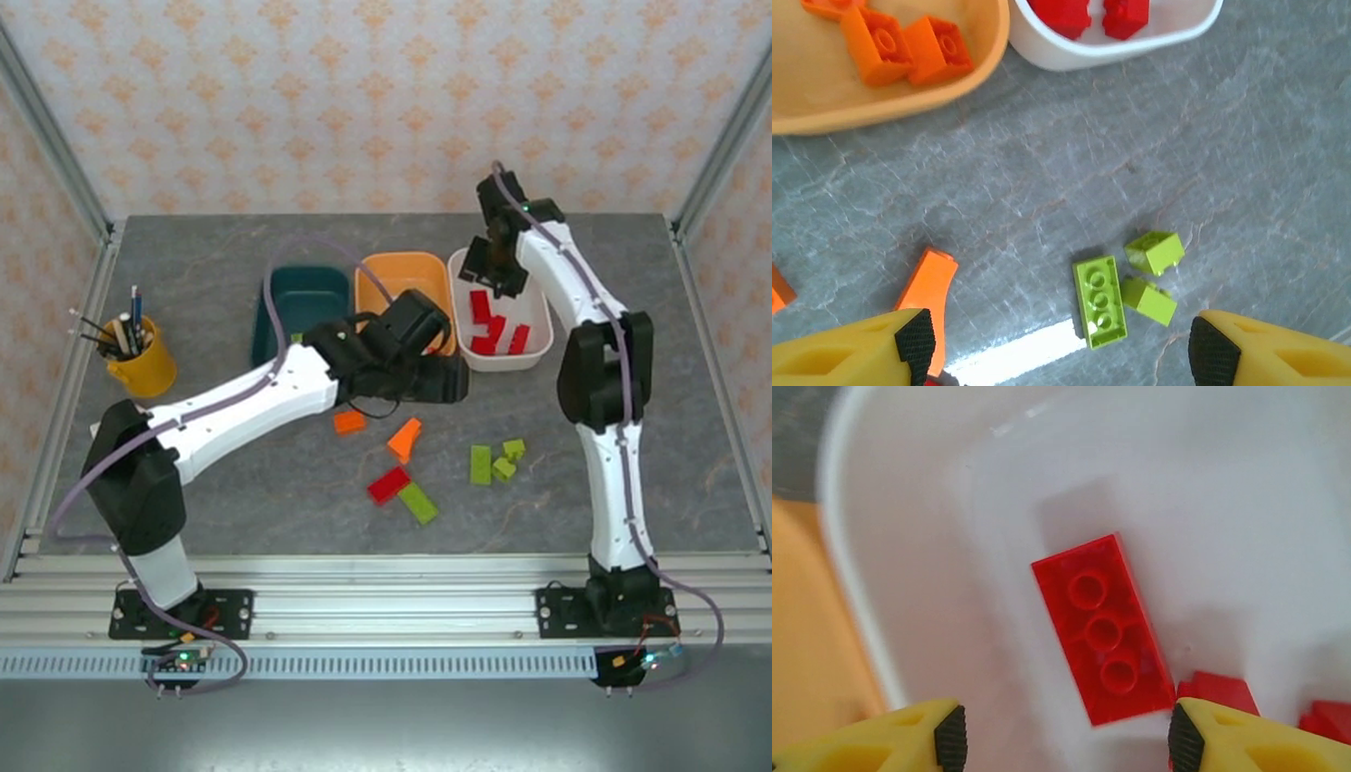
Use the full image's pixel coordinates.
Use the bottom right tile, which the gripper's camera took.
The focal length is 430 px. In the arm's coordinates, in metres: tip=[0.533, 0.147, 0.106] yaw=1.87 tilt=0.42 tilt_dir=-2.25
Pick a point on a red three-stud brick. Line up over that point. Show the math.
Red three-stud brick: pixel (1103, 627)
Where the gripper would land: (1107, 639)
Error right in the picture ≈ -0.002 m
Error up in the picture ≈ 0.003 m
Picture right, in the arm's axes = (cos(yaw), sin(yaw)) = (cos(1.87), sin(1.87)) = (-0.295, 0.956)
Picture up, in the arm's axes = (-sin(yaw), cos(yaw)) = (-0.956, -0.295)
Move = error right × picture right + error up × picture up = -0.002 × (-0.295, 0.956) + 0.003 × (-0.956, -0.295) = (-0.002, -0.003) m
New position = tip + move = (0.533, 0.147) + (-0.002, -0.003) = (0.531, 0.144) m
Distance to move = √((-0.002)² + (-0.003)²) = 0.004 m
Lined up to begin with (within 0.02 m)? 0.004 < 0.02, so yes
